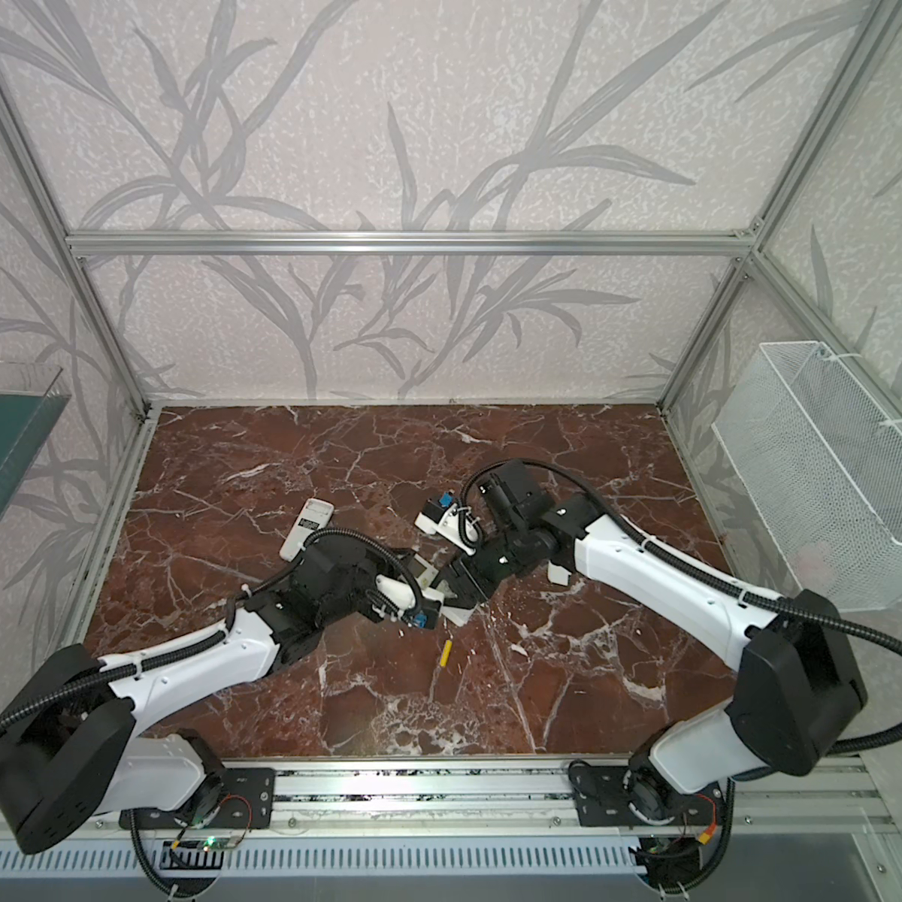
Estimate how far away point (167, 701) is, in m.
0.490
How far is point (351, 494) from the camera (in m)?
1.095
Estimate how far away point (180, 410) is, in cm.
124.5
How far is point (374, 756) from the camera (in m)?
0.798
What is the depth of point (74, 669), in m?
0.449
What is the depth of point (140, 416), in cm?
127.4
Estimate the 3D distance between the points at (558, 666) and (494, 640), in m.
0.105
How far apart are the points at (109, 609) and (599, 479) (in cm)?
94.8
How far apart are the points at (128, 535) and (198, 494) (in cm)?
14.6
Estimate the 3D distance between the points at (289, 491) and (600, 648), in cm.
62.5
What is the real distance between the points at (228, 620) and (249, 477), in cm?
57.9
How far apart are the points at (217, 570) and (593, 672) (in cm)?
65.1
